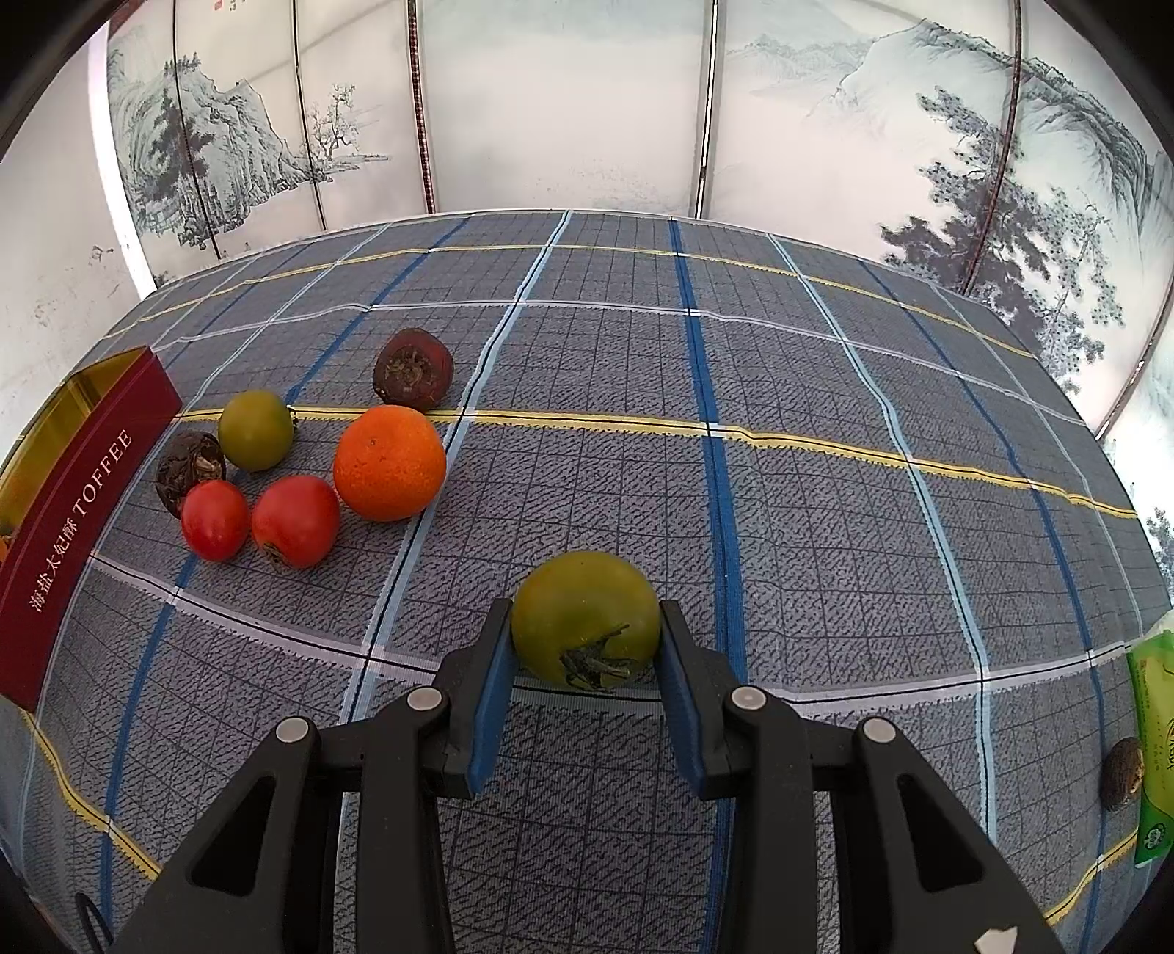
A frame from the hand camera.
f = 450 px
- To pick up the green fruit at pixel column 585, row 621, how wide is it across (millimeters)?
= 35
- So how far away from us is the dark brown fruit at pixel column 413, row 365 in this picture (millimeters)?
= 174
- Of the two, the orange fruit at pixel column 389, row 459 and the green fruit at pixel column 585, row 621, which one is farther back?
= orange fruit
